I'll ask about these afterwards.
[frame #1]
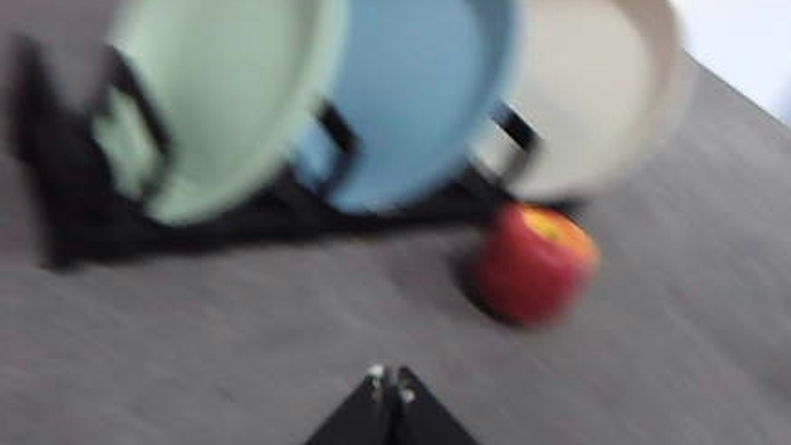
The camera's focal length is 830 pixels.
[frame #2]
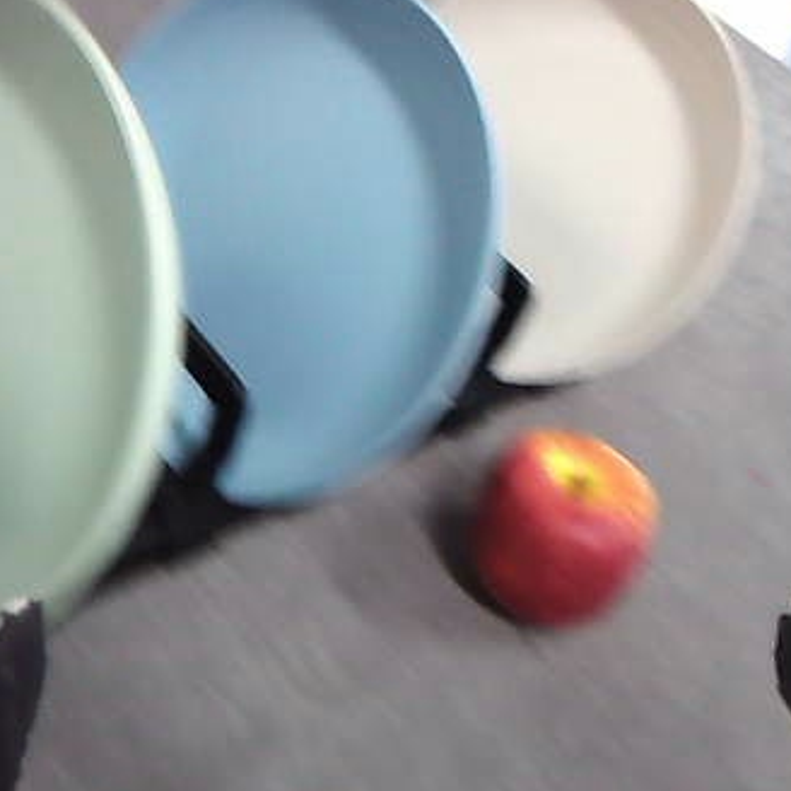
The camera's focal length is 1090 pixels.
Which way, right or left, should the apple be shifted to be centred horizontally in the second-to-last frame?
Left
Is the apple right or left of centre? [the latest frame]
Right
